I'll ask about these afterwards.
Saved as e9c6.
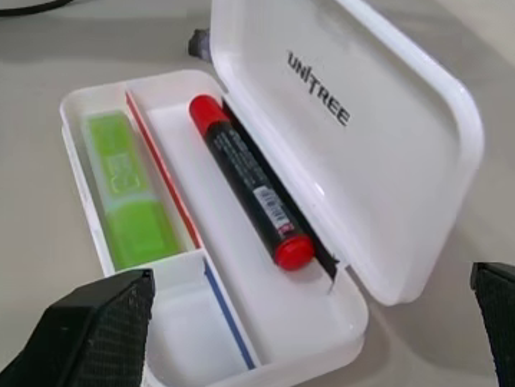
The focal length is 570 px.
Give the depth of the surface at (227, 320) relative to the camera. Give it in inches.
Roughly 8.6 inches

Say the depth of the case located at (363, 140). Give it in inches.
Roughly 8.2 inches

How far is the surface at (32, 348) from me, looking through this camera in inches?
Roughly 2.7 inches

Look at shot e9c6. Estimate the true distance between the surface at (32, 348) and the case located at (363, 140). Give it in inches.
Roughly 6.3 inches

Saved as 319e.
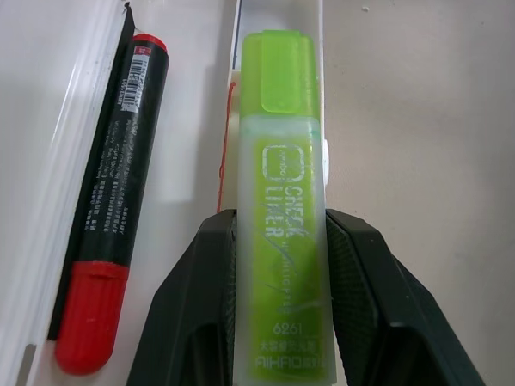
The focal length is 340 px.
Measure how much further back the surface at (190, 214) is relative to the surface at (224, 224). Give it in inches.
Roughly 1.6 inches

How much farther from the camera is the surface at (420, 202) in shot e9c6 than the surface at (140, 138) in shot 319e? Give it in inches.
2.0 inches

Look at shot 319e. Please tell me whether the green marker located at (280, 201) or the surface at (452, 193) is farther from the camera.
The surface at (452, 193)

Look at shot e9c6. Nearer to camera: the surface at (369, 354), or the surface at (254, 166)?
The surface at (369, 354)

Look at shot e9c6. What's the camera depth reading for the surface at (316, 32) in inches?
Roughly 8.9 inches

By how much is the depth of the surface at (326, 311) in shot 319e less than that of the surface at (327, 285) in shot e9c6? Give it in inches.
6.0 inches

